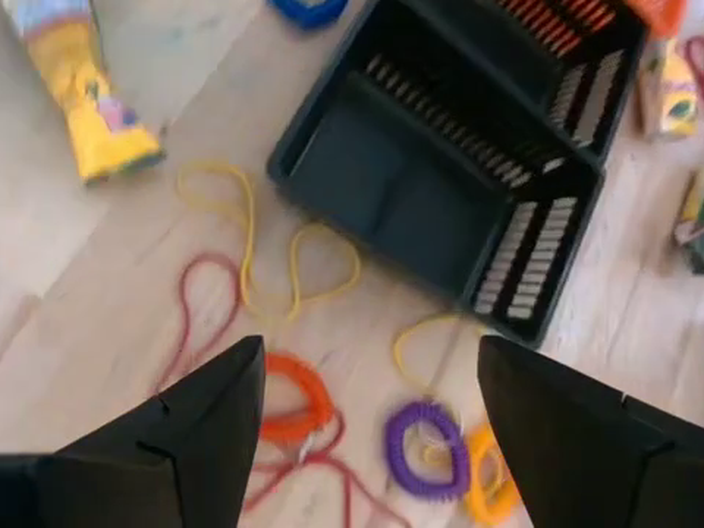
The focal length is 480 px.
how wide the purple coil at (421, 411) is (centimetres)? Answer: Something like 4.3 centimetres.
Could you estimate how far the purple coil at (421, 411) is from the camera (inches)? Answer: Maybe 9.9 inches.
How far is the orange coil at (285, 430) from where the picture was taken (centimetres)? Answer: Approximately 22.8 centimetres.
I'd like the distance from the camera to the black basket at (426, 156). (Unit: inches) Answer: Around 10.8 inches.
